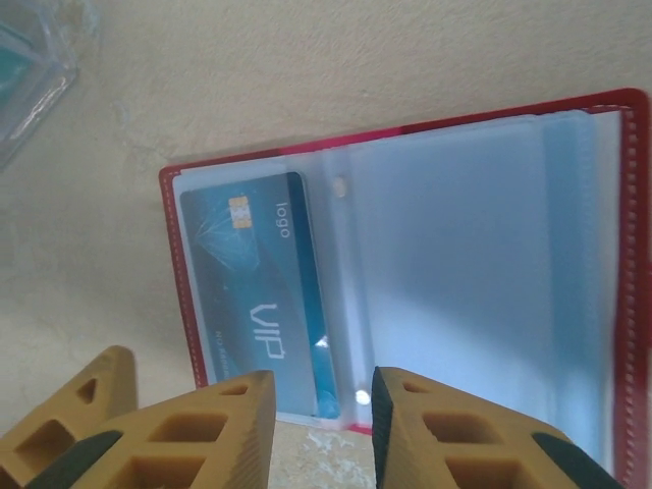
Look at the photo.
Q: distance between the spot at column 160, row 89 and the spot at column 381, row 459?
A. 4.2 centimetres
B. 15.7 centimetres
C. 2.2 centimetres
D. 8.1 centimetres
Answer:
B
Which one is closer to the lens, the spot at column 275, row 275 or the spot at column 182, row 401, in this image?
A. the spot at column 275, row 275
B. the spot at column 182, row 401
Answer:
B
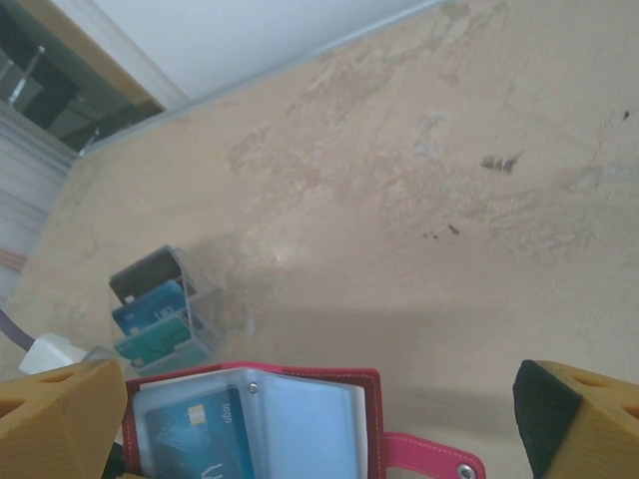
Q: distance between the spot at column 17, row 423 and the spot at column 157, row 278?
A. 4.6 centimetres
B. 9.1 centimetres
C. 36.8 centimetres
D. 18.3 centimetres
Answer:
C
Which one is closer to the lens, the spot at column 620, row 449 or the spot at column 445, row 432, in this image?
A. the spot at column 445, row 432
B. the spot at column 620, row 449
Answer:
B
